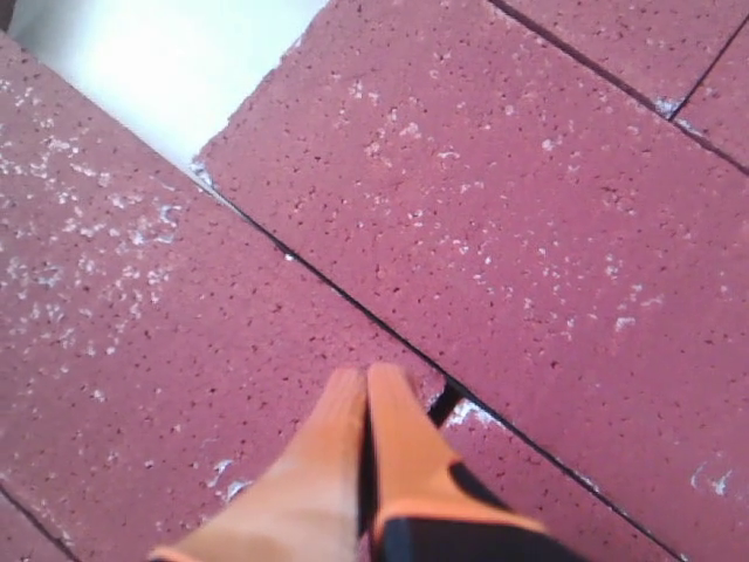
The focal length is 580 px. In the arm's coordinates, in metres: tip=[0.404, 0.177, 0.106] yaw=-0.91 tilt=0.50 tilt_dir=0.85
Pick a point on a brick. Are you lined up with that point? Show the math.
Brick: pixel (534, 227)
Spot straight below the gripper: (390, 380)
Error right in the picture ≈ 0.050 m
Error up in the picture ≈ 0.053 m
Picture right, in the arm's axes = (cos(yaw), sin(yaw)) = (cos(-0.91), sin(-0.91)) = (0.614, -0.790)
Picture up, in the arm's axes = (-sin(yaw), cos(yaw)) = (0.790, 0.614)
Move = error right × picture right + error up × picture up = 0.050 × (0.614, -0.790) + 0.053 × (0.790, 0.614) = (0.073, -0.007) m
Goal = tip + move = (0.404, 0.177) + (0.073, -0.007) = (0.477, 0.170) m
Length of the move = √(0.073² + (-0.007)²) = 0.073 m
Lined up (within 0.02 m)? 0.073 ≥ 0.02, so no
